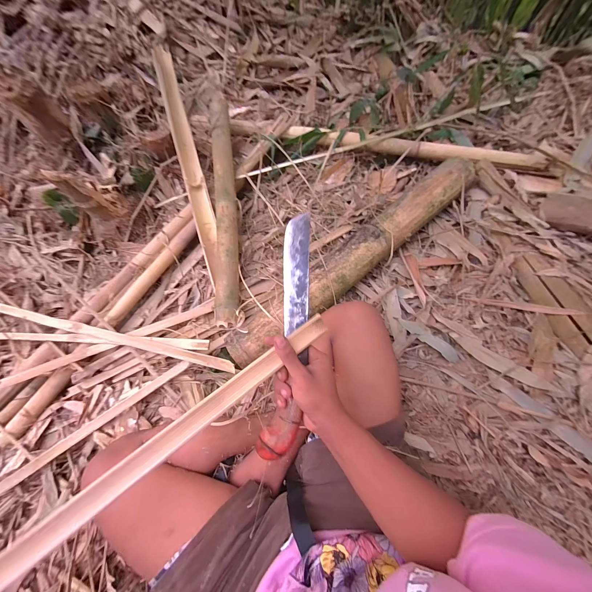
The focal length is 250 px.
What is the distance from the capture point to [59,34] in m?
0.91

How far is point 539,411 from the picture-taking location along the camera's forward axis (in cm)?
50.8

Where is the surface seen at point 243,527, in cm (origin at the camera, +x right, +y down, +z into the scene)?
(-8.2, 36.3, 39.6)

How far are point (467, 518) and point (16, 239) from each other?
57.58 inches

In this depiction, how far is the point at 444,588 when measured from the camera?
214 millimetres

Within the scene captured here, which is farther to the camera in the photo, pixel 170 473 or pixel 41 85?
pixel 41 85

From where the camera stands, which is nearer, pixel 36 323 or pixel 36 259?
pixel 36 323

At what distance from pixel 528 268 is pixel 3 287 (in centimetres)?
159.8

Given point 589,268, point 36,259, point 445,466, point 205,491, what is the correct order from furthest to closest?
point 36,259 → point 589,268 → point 445,466 → point 205,491

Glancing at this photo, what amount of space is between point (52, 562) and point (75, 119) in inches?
48.90

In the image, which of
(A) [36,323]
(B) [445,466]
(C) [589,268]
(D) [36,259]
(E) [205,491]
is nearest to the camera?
(E) [205,491]

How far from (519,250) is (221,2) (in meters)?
1.45

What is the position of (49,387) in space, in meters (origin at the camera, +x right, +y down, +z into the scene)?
(-0.668, 0.248, 0.685)

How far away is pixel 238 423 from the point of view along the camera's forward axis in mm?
527

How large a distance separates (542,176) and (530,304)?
1.432ft

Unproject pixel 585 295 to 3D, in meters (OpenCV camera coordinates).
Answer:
(0.667, -0.002, 0.582)

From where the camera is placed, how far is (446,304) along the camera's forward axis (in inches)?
26.28

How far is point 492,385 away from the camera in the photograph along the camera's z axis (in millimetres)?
560

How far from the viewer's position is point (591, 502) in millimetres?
428

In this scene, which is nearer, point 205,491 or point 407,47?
point 205,491

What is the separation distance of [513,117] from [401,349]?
3.366ft

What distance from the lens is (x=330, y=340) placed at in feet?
1.60

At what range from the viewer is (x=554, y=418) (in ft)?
1.62
